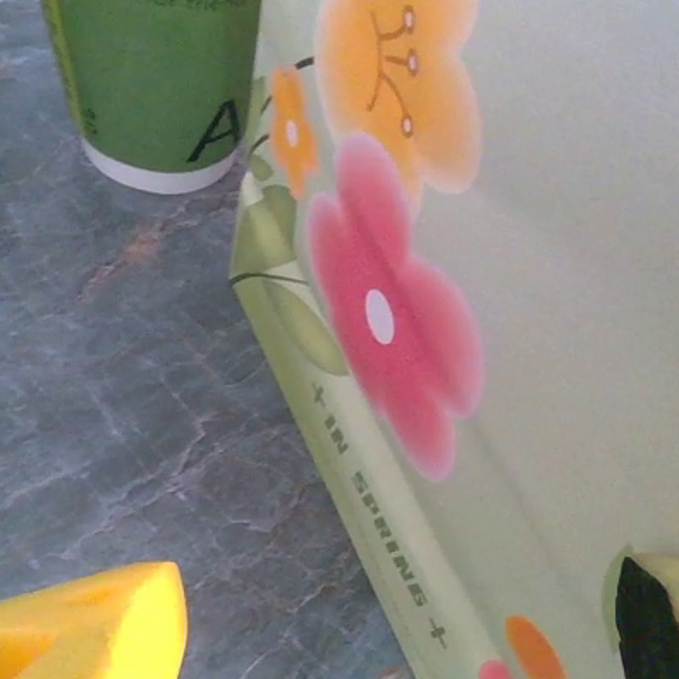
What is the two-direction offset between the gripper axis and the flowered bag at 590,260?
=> 2.5 centimetres to the right, 4.3 centimetres up
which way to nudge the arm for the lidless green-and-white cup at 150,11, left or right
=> Left
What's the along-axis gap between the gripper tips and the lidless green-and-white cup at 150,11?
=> Roughly 13.8 centimetres
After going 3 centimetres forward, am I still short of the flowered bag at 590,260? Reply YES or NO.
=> NO
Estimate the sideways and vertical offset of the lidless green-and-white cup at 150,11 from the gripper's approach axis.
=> 6.9 centimetres to the left, 7.4 centimetres up
